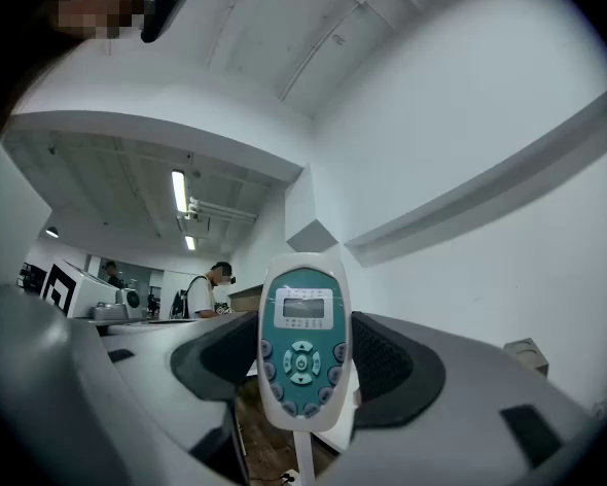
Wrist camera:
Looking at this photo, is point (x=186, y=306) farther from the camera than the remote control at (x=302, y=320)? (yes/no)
Yes.
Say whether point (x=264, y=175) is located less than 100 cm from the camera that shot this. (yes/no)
No.
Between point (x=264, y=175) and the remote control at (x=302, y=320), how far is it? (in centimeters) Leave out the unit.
283.0
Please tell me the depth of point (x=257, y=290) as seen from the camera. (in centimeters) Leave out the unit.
277.5
